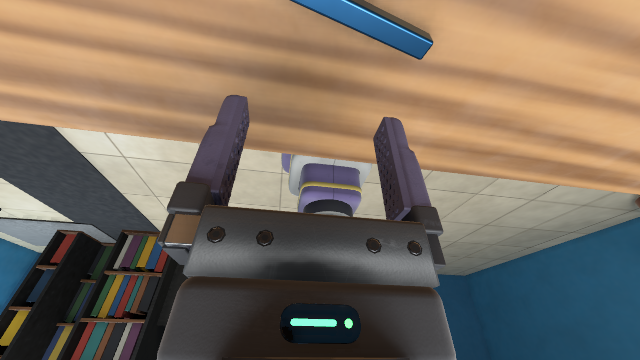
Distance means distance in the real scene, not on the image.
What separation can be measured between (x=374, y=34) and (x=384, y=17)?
0.035ft

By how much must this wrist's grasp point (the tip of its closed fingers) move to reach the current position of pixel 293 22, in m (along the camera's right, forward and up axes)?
(-0.016, 0.036, 0.075)

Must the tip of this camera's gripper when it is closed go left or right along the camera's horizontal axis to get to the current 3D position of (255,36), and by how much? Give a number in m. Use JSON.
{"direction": "left", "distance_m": 0.044}

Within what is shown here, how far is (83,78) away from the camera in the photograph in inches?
7.85

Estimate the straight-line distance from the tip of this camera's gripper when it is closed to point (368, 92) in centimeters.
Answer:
10.3

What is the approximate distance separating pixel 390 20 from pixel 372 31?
0.039 ft

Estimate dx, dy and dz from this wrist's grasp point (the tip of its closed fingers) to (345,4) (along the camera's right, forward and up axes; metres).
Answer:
(0.018, 0.015, 0.072)

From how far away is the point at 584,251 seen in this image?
2501 millimetres

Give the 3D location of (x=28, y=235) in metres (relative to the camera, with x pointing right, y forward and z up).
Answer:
(-3.238, 2.637, -0.616)

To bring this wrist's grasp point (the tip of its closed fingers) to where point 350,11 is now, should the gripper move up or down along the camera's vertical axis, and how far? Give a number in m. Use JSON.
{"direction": "up", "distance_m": 0.070}

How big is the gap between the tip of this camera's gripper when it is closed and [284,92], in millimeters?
98

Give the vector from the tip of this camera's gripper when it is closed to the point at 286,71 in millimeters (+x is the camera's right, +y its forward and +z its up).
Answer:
(-25, 66, 55)

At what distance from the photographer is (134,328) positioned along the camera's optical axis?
2095mm

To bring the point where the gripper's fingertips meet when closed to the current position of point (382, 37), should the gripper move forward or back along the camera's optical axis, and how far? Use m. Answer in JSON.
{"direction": "forward", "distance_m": 0.030}

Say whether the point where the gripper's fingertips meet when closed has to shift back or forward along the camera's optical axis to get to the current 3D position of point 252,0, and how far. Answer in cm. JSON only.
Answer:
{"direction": "forward", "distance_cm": 2.6}

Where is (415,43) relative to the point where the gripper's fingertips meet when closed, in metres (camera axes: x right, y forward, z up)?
(0.067, 0.033, 0.059)

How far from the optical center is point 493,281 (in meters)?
3.52

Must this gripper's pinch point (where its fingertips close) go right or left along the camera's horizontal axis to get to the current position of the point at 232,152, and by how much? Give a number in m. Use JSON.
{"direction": "left", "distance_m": 0.033}

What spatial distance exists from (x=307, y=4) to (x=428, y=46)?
0.09 m

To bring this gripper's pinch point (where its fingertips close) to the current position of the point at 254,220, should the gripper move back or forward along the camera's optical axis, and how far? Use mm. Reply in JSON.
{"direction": "back", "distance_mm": 58}
